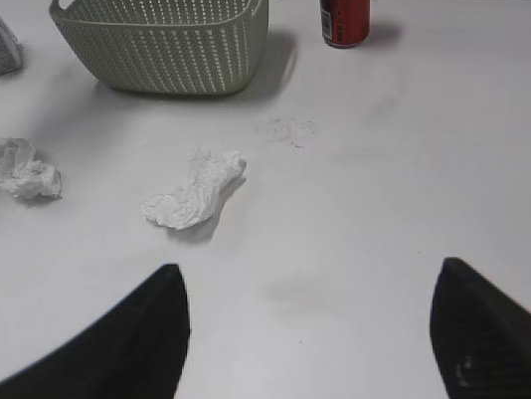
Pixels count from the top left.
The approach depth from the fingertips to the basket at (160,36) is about 37.1 cm.
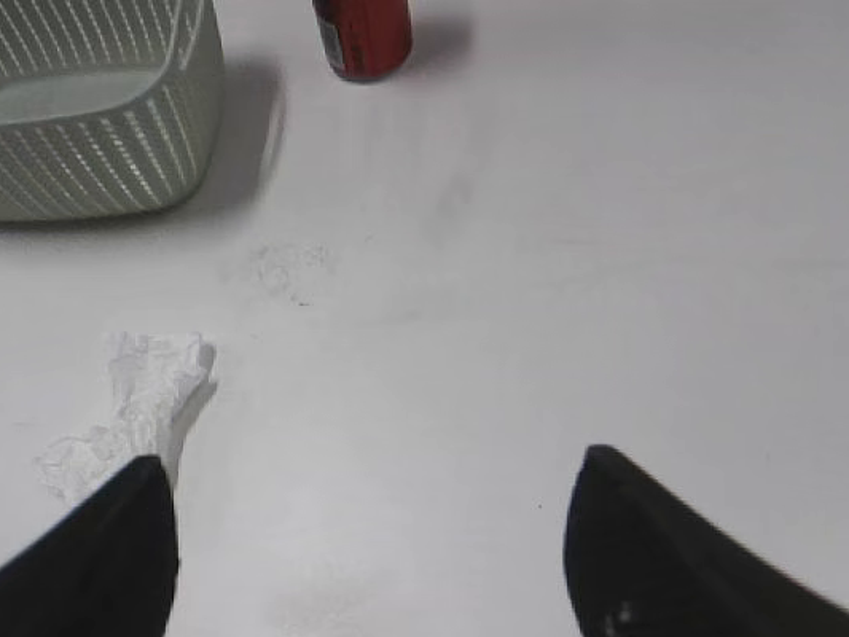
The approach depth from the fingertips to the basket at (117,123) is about 29.0 cm.
